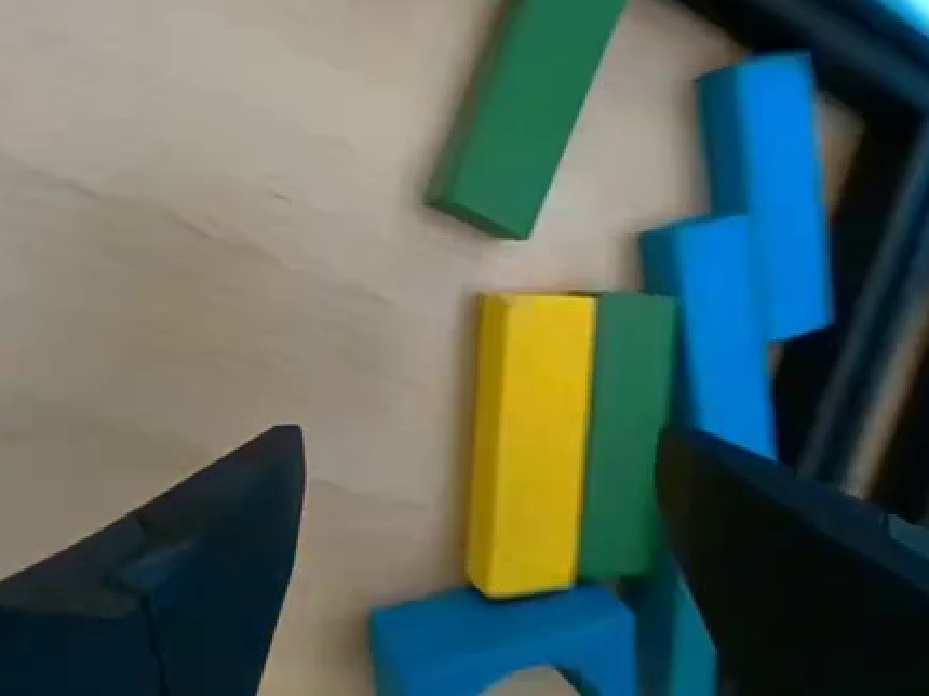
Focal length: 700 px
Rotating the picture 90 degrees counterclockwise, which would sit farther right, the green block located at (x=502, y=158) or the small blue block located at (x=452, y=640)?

The small blue block

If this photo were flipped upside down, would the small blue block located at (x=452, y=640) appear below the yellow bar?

No

